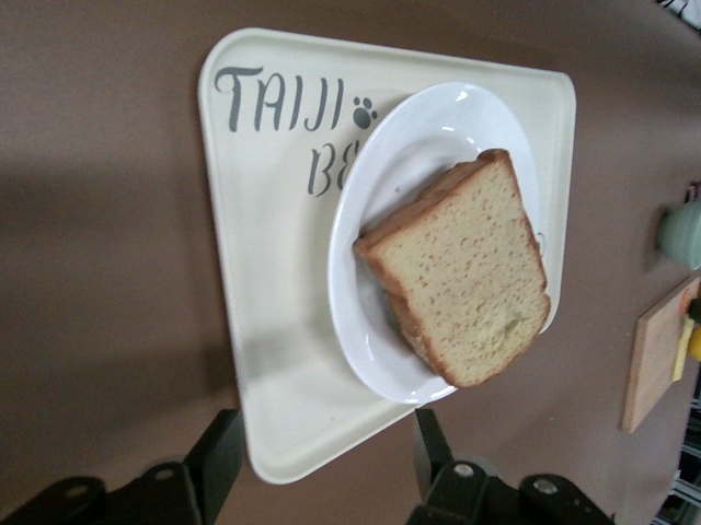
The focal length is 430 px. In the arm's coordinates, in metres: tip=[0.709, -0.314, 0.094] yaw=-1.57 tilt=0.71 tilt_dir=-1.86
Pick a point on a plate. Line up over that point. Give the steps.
Plate: pixel (451, 120)
Where the gripper would land: (224, 343)
Gap right in the picture ≈ 0.166 m
Gap up in the picture ≈ 0.121 m
Picture right, in the arm's axes = (cos(yaw), sin(yaw)) = (cos(-1.57), sin(-1.57)) = (0.001, -1.000)
Picture up, in the arm's axes = (-sin(yaw), cos(yaw)) = (1.000, 0.001)
Move = gap right * picture right + gap up * picture up = 0.166 * (0.001, -1.000) + 0.121 * (1.000, 0.001) = (0.121, -0.166) m
Target = tip + move = (0.709, -0.314) + (0.121, -0.166) = (0.830, -0.480) m
Distance to move = sqrt(0.121^2 + (-0.166)^2) = 0.205 m
Lined up to begin with (within 0.02 m)? 0.205 >= 0.02, so no
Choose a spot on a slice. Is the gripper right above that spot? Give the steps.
Slice: pixel (456, 263)
Where the gripper would land: (224, 343)
Gap right in the picture ≈ 0.132 m
Gap up in the picture ≈ 0.033 m
Picture right, in the arm's axes = (cos(yaw), sin(yaw)) = (cos(-1.57), sin(-1.57)) = (0.001, -1.000)
Picture up, in the arm's axes = (-sin(yaw), cos(yaw)) = (1.000, 0.001)
Move = gap right * picture right + gap up * picture up = 0.132 * (0.001, -1.000) + 0.033 * (1.000, 0.001) = (0.033, -0.132) m
Target = tip + move = (0.709, -0.314) + (0.033, -0.132) = (0.742, -0.446) m
Distance to move = sqrt(0.033^2 + (-0.132)^2) = 0.136 m
Lined up (within 0.02 m)? 0.136 >= 0.02, so no
